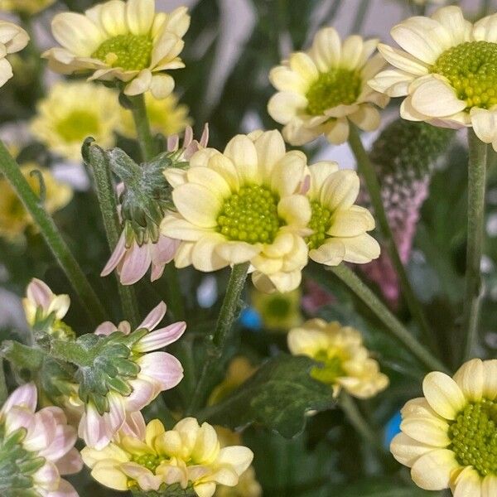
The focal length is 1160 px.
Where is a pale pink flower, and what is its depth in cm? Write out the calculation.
Position in the image: (142, 383)
Edge pixels: (94, 446), (165, 304)
Apparent span = sqrt((165 - 94)^2 + (446 - 304)^2) = 159 px
Real span: about 3.2 cm
Depth = focal length * real span / apparent span = 1160 * 3.2 / 159 = 23.3 cm
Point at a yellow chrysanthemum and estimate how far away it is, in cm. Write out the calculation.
Position in the image: (243, 210)
Edge pixels: (204, 149), (295, 287)
Apparent span = sqrt((295 - 204)^2 + (287 - 149)^2) = 165 px
Real span: about 3.2 cm
Depth = focal length * real span / apparent span = 1160 * 3.2 / 165 = 22.5 cm
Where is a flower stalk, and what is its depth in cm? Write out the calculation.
Position in the image: (474, 242)
Edge pixels: (469, 358), (472, 129)
Apparent span = sqrt((472 - 469)^2 + (358 - 129)^2) = 229 px
Real span: about 5.2 cm
Depth = focal length * real span / apparent span = 1160 * 5.2 / 229 = 26.3 cm
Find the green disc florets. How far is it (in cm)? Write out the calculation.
Position in the image: (250, 215)
Edge pixels: (218, 225), (277, 208)
Apparent span = sqrt((277 - 218)^2 + (225 - 208)^2) = 61 px
Real span: about 1.2 cm
Depth = focal length * real span / apparent span = 1160 * 1.2 / 61 = 22.8 cm
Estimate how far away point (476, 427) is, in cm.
23.5
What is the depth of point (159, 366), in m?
0.235
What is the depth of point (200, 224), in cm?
22.4
